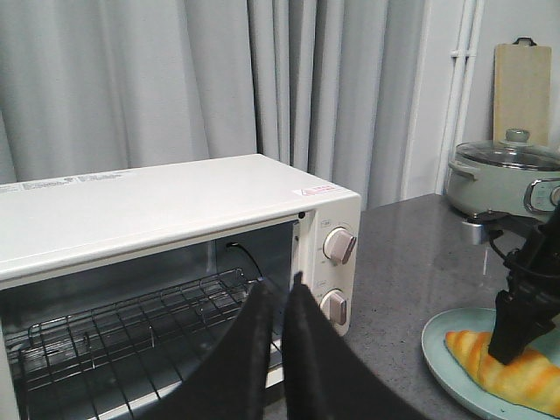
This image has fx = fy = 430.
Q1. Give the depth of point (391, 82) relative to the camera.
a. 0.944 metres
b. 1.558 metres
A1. a

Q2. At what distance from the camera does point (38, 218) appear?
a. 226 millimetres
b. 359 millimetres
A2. b

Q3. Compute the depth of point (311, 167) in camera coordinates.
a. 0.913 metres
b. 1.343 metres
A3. a

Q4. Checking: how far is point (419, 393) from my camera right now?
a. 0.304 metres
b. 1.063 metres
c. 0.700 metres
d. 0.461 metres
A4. d

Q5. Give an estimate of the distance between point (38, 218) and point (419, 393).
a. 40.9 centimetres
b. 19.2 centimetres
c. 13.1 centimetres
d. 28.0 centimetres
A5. a

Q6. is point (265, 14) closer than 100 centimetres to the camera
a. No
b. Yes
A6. b

